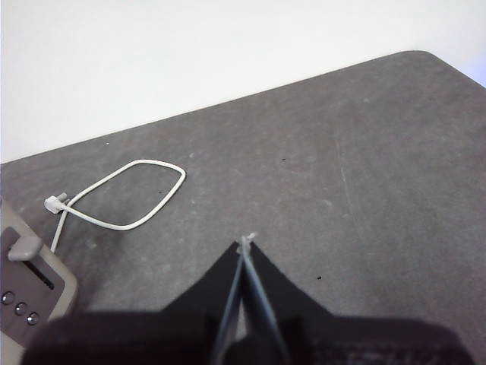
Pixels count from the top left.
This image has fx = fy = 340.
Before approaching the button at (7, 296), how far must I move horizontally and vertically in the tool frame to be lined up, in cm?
24.5 to the left, then 16.3 down
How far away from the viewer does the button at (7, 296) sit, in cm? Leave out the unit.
34.8
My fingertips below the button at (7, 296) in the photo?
no
